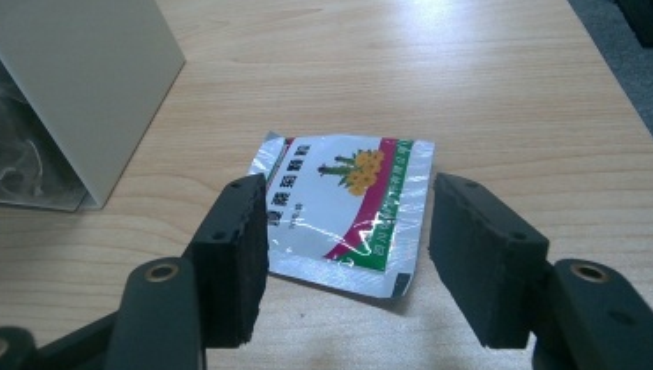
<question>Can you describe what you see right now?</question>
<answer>A shiny foil packet printed with a yellow plant picture lies on a light wood-grain table between two black gripper fingers, with part of a pale box-like object at the left.</answer>
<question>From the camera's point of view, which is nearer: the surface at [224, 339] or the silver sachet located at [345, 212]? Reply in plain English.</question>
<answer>Checking the surface at [224, 339] against the silver sachet located at [345, 212], the one with less depth is the surface at [224, 339].</answer>
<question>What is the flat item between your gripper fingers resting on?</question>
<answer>A light wood-grain tabletop</answer>
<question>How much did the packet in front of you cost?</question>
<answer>I can't tell from the photo.</answer>
